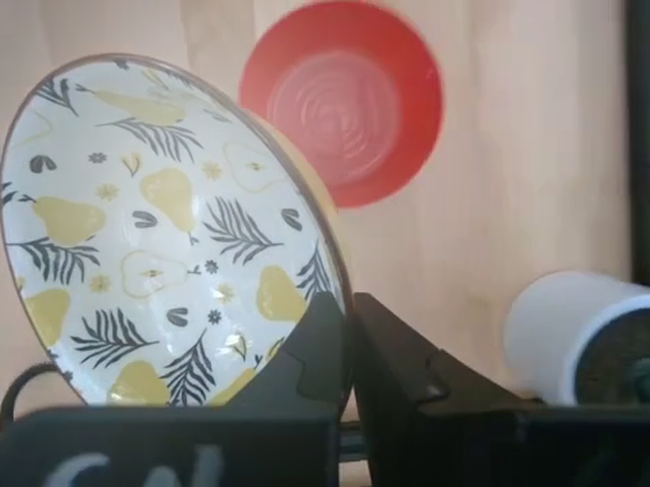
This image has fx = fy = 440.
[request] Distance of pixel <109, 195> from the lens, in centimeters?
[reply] 14.3 centimetres
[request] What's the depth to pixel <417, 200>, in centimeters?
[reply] 32.4 centimetres
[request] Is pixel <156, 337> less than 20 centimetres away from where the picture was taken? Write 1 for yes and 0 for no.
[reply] 1
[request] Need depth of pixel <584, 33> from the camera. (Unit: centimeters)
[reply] 31.7 centimetres
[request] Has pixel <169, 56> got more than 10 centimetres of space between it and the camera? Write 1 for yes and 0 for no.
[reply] 1
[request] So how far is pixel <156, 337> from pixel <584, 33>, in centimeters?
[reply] 34.2 centimetres
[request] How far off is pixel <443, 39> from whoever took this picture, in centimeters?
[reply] 30.4 centimetres
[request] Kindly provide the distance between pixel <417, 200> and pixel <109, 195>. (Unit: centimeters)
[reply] 22.8 centimetres
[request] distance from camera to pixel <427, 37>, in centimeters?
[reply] 30.2 centimetres
